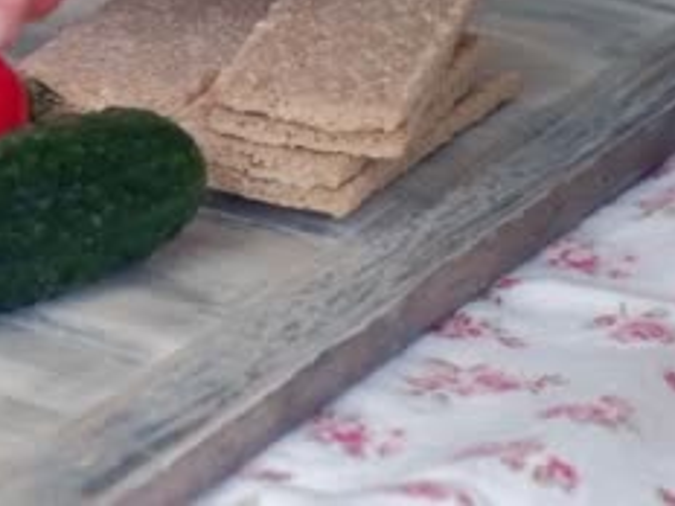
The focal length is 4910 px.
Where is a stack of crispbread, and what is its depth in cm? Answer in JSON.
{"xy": [286, 68], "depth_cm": 109.8}
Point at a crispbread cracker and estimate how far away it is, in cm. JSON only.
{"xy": [373, 167], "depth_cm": 109.9}
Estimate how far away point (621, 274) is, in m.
1.109
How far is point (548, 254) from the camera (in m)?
1.122
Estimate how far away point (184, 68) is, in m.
1.123
